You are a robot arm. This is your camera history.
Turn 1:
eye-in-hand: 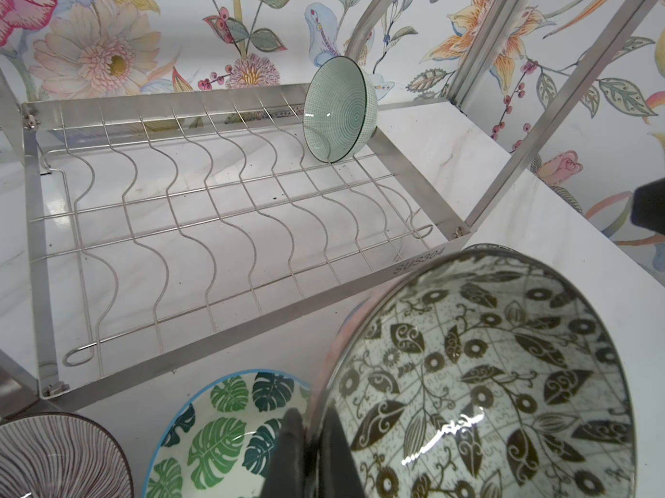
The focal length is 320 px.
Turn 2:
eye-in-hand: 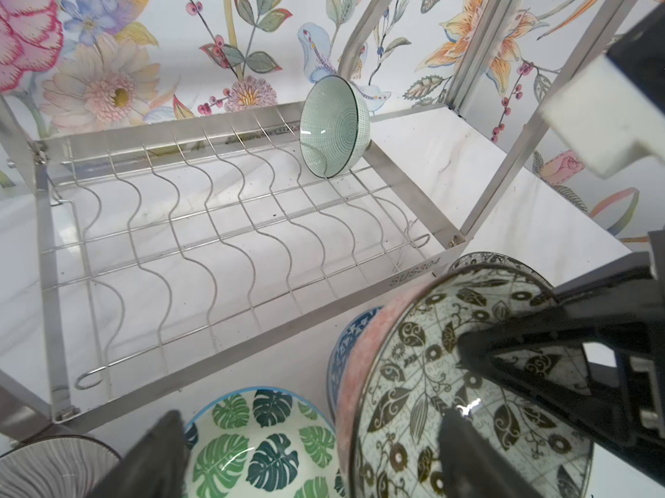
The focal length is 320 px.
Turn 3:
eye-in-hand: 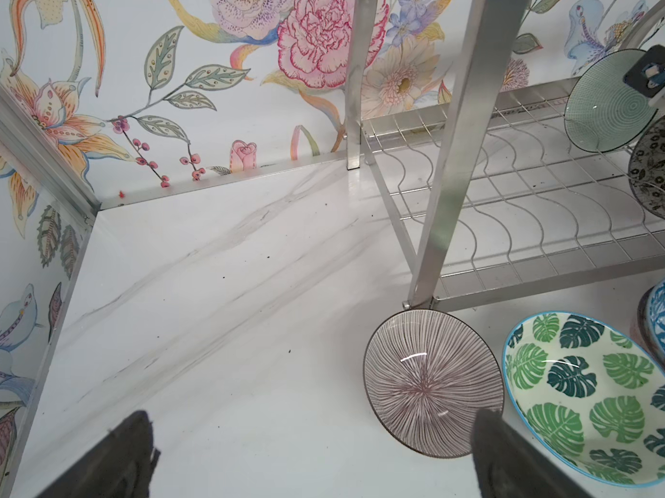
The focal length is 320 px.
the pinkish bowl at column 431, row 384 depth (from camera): 0.32 meters
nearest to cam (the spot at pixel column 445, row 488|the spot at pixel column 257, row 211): the spot at pixel column 445, row 488
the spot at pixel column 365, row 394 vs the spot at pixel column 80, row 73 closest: the spot at pixel column 365, row 394
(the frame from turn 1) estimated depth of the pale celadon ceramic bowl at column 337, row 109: 0.41 meters
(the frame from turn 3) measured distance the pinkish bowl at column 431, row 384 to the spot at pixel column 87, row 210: 0.58 meters
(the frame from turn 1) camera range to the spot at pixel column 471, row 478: 0.14 meters
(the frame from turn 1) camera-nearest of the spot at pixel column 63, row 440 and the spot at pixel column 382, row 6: the spot at pixel column 63, row 440
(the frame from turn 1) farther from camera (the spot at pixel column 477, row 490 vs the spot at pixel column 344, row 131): the spot at pixel column 344, row 131
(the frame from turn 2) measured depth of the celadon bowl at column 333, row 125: 0.42 meters
